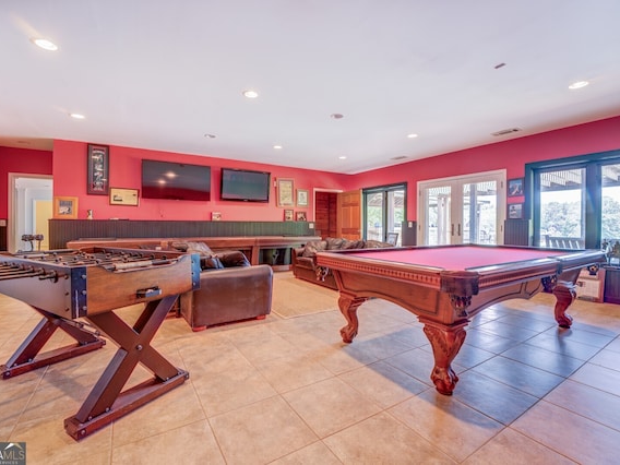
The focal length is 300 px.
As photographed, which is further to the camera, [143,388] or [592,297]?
[592,297]

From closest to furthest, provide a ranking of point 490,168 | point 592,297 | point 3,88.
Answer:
1. point 3,88
2. point 592,297
3. point 490,168

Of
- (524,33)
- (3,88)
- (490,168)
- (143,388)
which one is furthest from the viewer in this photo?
(490,168)

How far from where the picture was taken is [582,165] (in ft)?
15.0

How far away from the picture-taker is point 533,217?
510cm

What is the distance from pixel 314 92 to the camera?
344 centimetres

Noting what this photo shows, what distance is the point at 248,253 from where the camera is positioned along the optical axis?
7003mm

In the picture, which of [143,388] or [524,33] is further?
[524,33]

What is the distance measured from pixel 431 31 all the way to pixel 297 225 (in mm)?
5913

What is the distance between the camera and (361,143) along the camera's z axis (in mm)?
5641

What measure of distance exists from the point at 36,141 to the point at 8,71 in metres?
3.31

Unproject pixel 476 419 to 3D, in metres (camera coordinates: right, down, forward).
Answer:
(0.93, 1.05, 1.67)

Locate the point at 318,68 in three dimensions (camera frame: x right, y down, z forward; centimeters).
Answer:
(8, -160, 290)

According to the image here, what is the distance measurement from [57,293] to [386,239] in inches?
286

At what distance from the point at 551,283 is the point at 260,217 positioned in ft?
19.8

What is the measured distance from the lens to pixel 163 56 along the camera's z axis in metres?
2.69

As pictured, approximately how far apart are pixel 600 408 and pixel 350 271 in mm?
1686

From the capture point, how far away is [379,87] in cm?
333

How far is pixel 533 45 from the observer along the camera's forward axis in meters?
2.55

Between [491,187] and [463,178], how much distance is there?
0.54m

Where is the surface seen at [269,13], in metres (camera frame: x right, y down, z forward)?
(-0.29, -1.57, 2.13)

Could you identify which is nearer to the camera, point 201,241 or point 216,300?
point 216,300

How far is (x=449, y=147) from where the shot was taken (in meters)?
5.93
